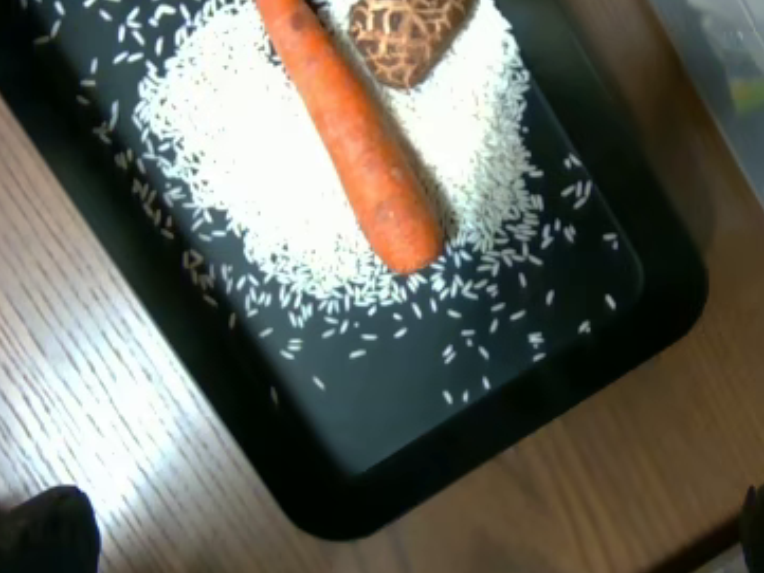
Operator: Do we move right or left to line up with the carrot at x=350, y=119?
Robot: Left
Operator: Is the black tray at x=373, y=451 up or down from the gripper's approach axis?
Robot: Down
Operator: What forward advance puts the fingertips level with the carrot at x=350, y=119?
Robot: Around 193 mm
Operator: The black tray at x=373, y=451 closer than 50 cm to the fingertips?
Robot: Yes
